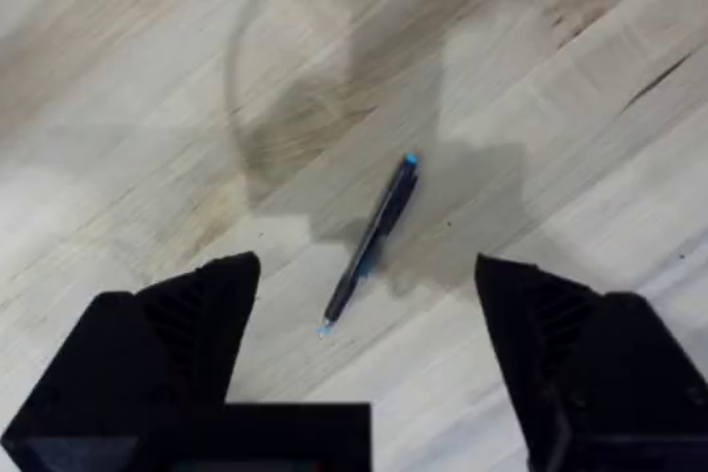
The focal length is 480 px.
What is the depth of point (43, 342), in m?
0.356
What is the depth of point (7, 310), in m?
0.349
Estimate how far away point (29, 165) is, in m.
0.324
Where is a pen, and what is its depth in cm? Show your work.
Position in the image: (370, 247)
Opposite edges: (331, 327), (416, 155)
Apparent size = √((416 - 331)² + (327 - 155)²) = 192 px
True size ≈ 13.9 cm
Distance = focal length × true size / apparent size = 480 × 13.9 / 192 = 34.8 cm
